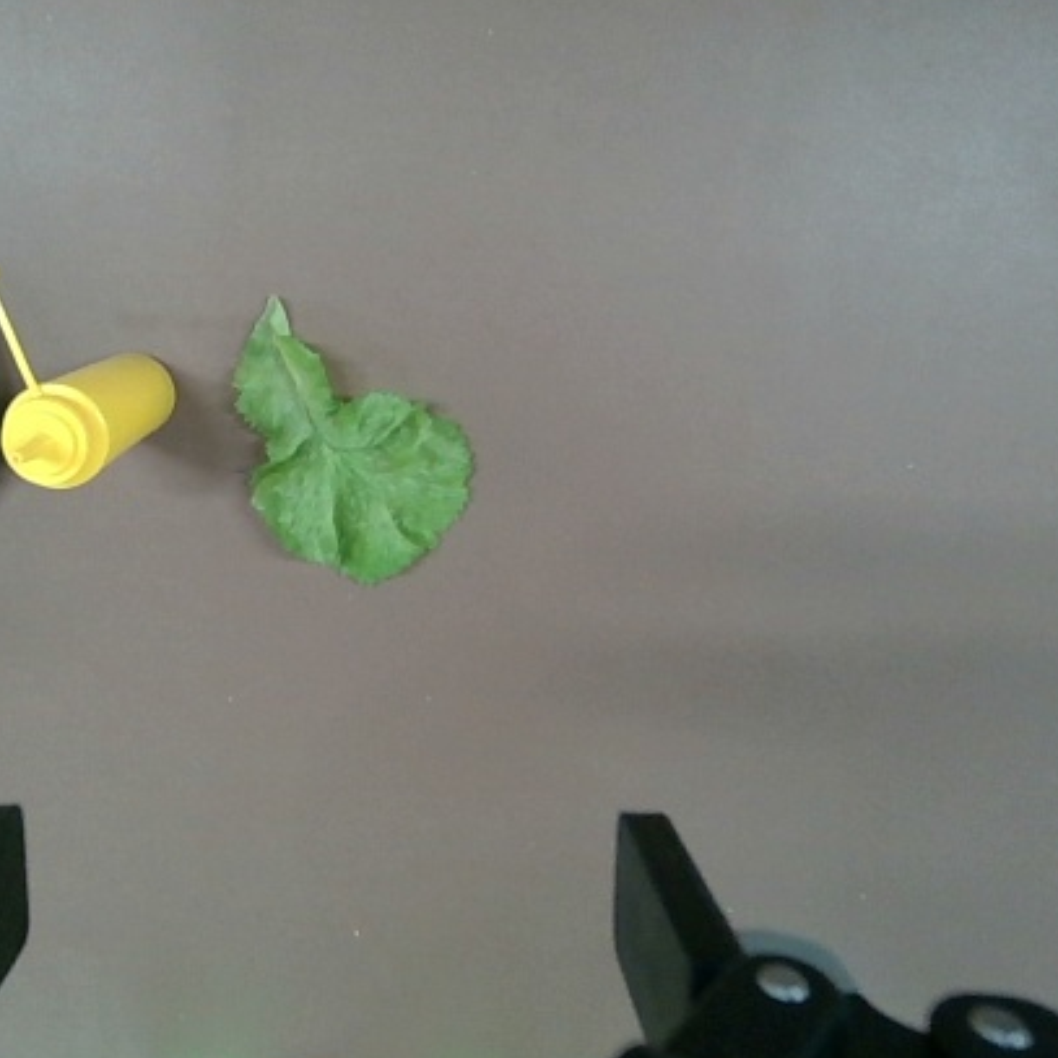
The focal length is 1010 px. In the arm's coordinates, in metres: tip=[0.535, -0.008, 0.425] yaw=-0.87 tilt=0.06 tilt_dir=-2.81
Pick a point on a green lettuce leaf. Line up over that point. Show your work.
Green lettuce leaf: pixel (354, 466)
Where the gripper would land: (387, 448)
Error right in the image ≈ -0.018 m
Error up in the image ≈ -0.011 m
Image right, in the arm's axes = (cos(yaw), sin(yaw)) = (cos(-0.87), sin(-0.87)) = (0.645, -0.764)
Image up, in the arm's axes = (-sin(yaw), cos(yaw)) = (0.764, 0.645)
Move = error right × image right + error up × image up = -0.018 × (0.645, -0.764) + (-0.011) × (0.764, 0.645) = (-0.020, 0.007) m
Target = tip + move = (0.535, -0.008) + (-0.020, 0.007) = (0.515, -0.001) m
Length of the move = √((-0.020)² + 0.007²) = 0.021 m
Lined up before moving (within 0.02 m)? 0.021 ≥ 0.02, so no
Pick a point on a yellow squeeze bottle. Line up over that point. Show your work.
Yellow squeeze bottle: pixel (84, 422)
Where the gripper would land: (387, 448)
Error right in the image ≈ -0.128 m
Error up in the image ≈ 0.033 m
Image right, in the arm's axes = (cos(yaw), sin(yaw)) = (cos(-0.87), sin(-0.87)) = (0.645, -0.764)
Image up, in the arm's axes = (-sin(yaw), cos(yaw)) = (0.764, 0.645)
Move = error right × image right + error up × image up = -0.128 × (0.645, -0.764) + 0.033 × (0.764, 0.645) = (-0.057, 0.119) m
Target = tip + move = (0.535, -0.008) + (-0.057, 0.119) = (0.478, 0.111) m
Length of the move = √((-0.057)² + 0.119²) = 0.132 m
Lined up before moving (within 0.02 m)? 0.132 ≥ 0.02, so no
